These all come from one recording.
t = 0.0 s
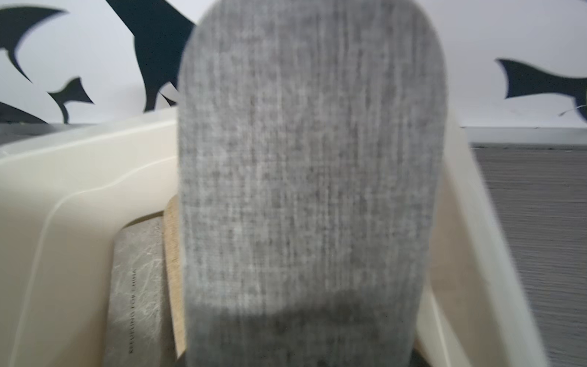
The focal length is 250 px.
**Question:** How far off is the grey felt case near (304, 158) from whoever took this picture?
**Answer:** 5.7 cm.

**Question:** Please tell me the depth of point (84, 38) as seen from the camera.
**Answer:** 28.5 cm.

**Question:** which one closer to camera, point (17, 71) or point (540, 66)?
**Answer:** Point (540, 66).

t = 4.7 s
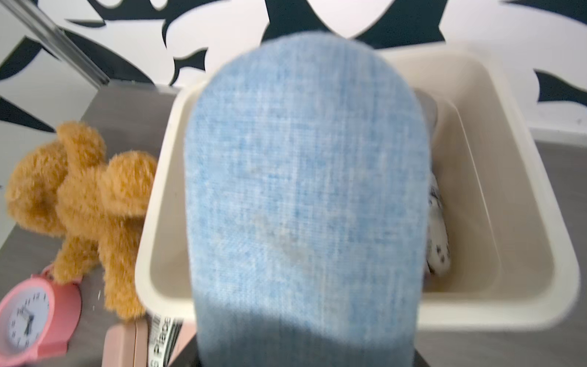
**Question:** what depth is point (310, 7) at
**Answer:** 34.2 cm.

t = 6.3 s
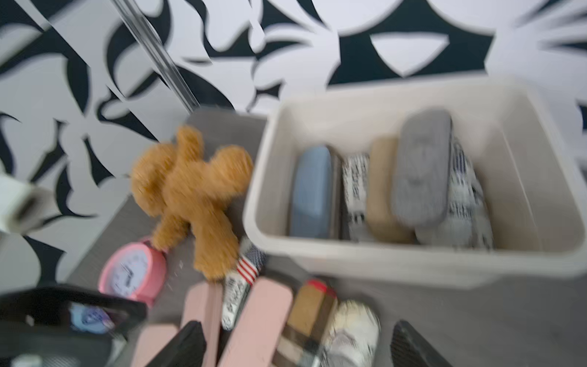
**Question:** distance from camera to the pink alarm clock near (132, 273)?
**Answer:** 45.9 cm.

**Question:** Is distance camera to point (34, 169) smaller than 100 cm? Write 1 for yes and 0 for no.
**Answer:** 1

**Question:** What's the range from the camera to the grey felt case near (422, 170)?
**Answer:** 28.4 cm.

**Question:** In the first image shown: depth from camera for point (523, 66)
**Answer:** 23.2 cm.

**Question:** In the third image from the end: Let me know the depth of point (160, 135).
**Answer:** 16.9 cm.

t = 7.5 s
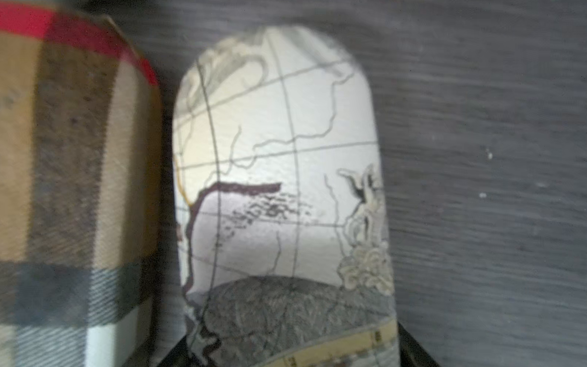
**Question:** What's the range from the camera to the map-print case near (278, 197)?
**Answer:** 6.2 cm.

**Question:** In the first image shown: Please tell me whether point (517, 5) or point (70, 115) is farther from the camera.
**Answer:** Point (70, 115).

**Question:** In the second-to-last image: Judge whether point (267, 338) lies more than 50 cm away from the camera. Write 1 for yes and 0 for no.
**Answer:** 0

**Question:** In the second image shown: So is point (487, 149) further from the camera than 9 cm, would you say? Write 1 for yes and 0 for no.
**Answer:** 1

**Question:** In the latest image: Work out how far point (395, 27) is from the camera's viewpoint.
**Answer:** 8.9 cm.

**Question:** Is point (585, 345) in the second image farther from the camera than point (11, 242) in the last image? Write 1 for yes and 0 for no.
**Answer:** 1

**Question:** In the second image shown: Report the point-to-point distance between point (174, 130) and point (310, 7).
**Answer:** 24.1 cm.

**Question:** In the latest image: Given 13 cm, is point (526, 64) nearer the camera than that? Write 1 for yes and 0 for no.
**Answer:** 1

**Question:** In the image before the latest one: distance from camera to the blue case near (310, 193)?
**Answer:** 35.5 cm.

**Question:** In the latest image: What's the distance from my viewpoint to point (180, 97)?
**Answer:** 6.9 cm.

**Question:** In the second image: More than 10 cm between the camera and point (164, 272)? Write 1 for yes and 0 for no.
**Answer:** 1

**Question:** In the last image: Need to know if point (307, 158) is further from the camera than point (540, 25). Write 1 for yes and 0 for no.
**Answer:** 0

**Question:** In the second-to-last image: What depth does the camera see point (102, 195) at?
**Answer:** 62.0 cm.

